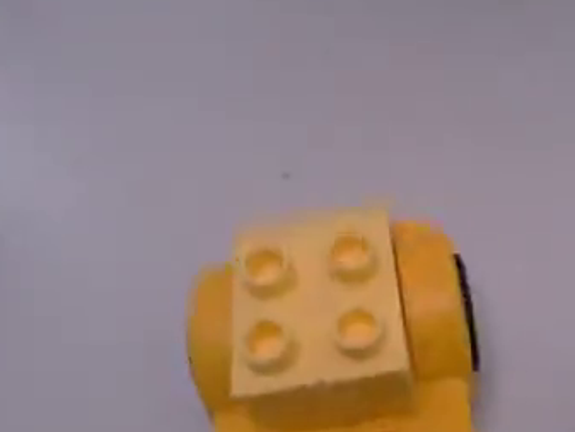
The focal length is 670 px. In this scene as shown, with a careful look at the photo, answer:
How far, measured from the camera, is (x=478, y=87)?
202mm

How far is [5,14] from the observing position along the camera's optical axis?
0.29m

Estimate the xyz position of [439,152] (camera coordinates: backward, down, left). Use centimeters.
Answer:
(-19.0, -1.8, -4.3)

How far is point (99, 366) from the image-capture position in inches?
6.86

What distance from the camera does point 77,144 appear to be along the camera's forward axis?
0.23m

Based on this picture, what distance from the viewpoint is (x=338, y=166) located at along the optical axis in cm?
19.6

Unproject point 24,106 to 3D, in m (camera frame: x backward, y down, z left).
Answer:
(-0.250, -0.036, 0.089)

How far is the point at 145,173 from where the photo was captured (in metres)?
0.21

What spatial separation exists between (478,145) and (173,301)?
0.309 feet

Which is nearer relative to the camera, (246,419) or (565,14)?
(246,419)

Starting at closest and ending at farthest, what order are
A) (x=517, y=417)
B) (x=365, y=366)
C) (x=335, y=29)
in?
(x=365, y=366) < (x=517, y=417) < (x=335, y=29)

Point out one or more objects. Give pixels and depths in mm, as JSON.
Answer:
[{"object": "pale yellow block", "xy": [321, 306], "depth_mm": 124}]

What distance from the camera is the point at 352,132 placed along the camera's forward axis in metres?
0.20

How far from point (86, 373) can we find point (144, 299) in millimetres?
24

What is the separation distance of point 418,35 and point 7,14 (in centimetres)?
16.7

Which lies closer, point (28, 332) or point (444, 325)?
point (444, 325)

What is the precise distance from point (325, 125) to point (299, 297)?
9.3 cm

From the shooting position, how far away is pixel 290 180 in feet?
0.65
